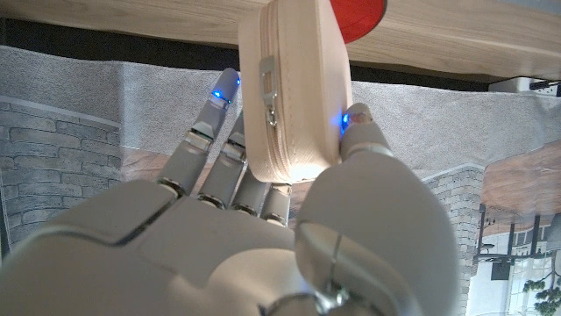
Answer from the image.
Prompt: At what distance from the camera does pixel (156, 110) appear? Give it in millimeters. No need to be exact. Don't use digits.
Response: Four hundred eighteen millimetres.

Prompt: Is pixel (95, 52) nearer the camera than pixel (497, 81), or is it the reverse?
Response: Pixel (95, 52).

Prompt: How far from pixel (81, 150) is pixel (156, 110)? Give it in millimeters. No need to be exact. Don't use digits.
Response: One hundred seventy-two millimetres.

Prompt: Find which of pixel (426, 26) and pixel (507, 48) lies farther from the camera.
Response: Pixel (507, 48).

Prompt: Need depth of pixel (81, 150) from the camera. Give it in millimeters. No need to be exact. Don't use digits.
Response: Four hundred ten millimetres.

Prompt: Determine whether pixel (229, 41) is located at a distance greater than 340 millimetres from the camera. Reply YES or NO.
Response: YES.

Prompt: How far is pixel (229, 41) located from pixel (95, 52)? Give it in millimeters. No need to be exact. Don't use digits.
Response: Two hundred ninety-two millimetres.

